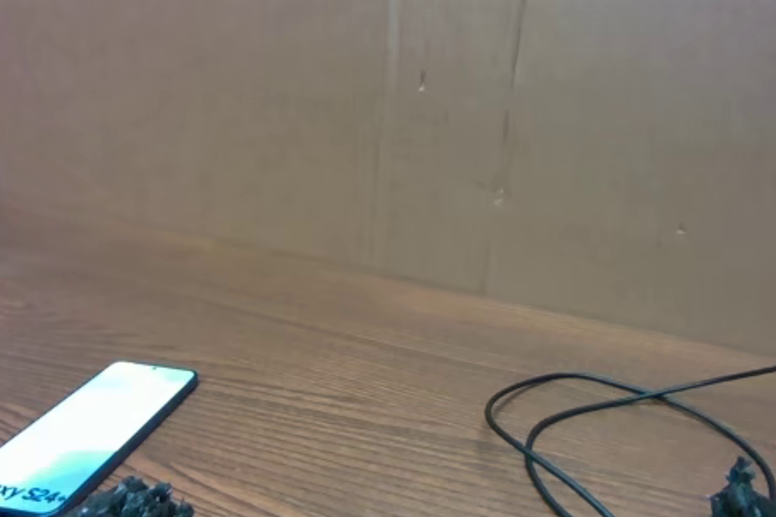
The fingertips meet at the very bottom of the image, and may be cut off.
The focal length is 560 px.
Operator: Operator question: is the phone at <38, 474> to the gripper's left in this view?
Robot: Yes.
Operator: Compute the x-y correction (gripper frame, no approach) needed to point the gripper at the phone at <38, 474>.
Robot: It's 0.246 m left and 0.160 m down.
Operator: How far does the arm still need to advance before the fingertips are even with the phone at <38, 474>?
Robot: The phone at <38, 474> is 0.188 m ahead.
